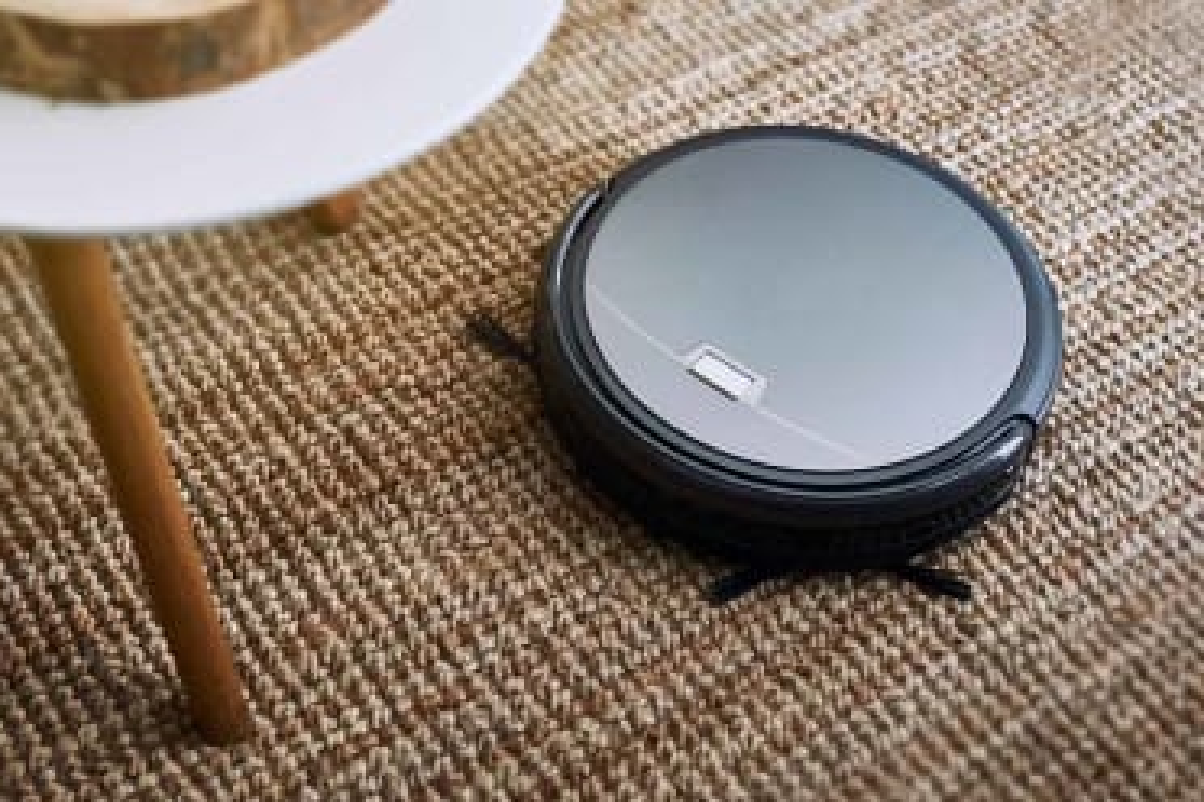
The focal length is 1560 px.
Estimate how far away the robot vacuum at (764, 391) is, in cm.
98.0
